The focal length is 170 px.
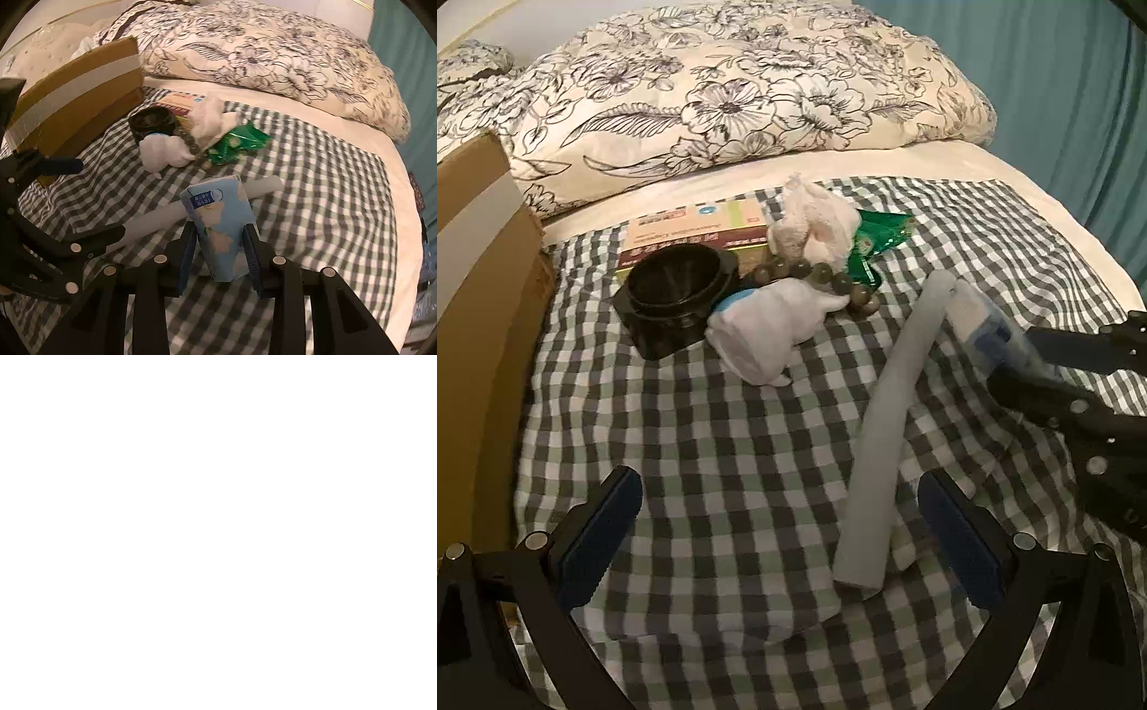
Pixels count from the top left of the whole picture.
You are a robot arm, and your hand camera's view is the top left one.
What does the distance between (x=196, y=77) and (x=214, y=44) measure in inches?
3.84

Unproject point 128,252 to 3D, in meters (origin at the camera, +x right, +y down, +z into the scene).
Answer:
(-0.085, 0.069, 0.135)

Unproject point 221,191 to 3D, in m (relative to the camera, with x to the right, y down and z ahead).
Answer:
(0.002, 0.009, 0.117)

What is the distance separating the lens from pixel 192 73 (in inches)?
14.40

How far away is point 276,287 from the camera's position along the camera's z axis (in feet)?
0.20

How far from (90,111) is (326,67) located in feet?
1.57

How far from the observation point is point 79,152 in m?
0.22

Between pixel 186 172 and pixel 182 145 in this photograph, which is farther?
pixel 186 172

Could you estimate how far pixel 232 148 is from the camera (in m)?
0.20

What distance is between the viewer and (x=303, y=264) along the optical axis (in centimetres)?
13.3

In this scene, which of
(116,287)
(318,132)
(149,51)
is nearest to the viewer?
(116,287)

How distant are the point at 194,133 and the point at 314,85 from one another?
1.005ft

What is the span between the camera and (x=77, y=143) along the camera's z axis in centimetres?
20.6

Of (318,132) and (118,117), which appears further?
(118,117)

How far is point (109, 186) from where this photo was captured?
0.614ft

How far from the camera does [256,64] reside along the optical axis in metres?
0.31

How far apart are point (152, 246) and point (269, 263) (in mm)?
114
